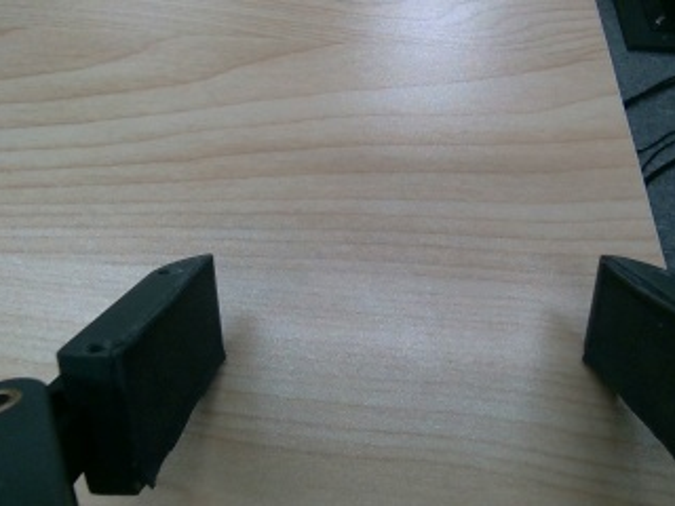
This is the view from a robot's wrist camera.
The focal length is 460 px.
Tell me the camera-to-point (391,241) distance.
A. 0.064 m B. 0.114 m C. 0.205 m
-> B.
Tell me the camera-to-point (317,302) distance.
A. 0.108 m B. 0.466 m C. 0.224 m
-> A.
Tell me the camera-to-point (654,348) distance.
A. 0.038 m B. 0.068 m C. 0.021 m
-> B.
